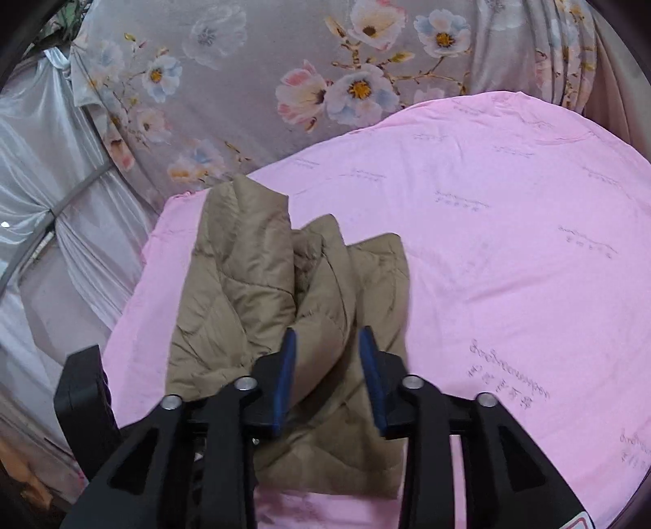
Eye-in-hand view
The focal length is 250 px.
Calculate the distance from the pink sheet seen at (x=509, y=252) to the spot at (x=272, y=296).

11.0 in.

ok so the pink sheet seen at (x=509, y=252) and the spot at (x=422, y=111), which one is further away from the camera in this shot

The spot at (x=422, y=111).

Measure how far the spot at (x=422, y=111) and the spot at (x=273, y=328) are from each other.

29.1 in.

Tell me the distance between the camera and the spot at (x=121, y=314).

25.3 in.

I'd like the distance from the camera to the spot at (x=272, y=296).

7.3 in.

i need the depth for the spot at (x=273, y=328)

7.1 in.

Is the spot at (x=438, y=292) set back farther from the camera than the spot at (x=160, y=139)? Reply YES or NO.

NO.

